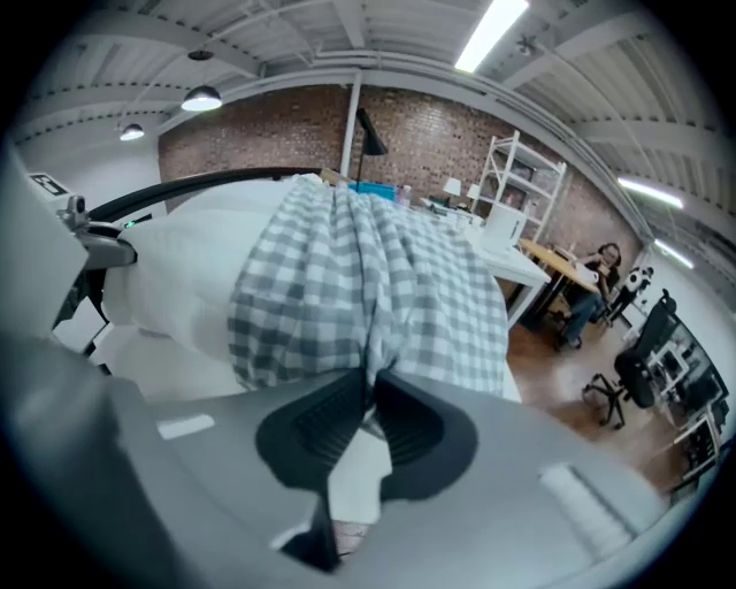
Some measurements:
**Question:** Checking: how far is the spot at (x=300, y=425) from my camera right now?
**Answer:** about 6.4 cm

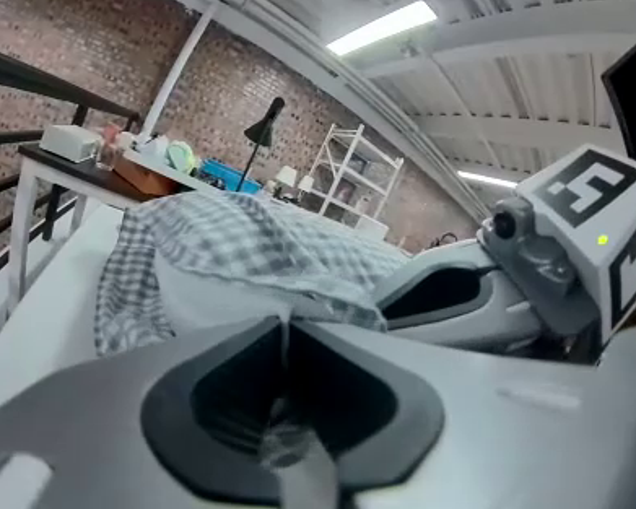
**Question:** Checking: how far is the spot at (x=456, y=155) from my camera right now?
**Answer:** about 454.5 cm

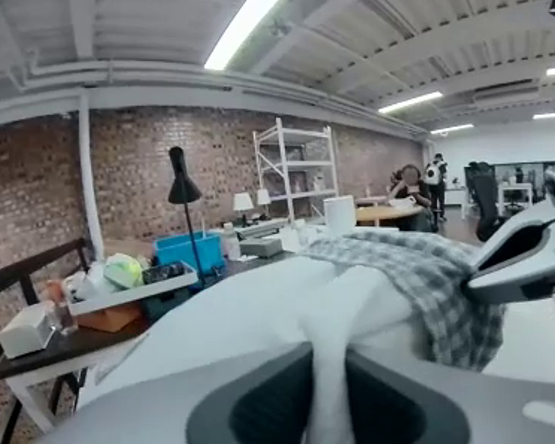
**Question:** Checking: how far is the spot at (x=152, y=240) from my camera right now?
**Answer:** about 256.6 cm

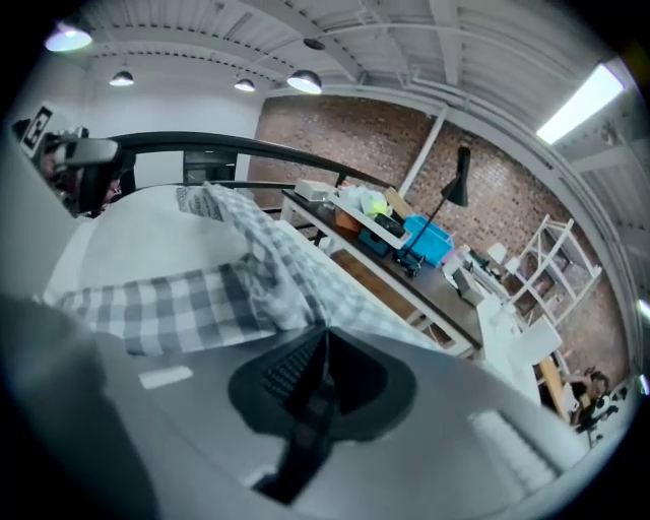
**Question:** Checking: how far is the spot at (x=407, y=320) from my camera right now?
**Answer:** about 130.8 cm

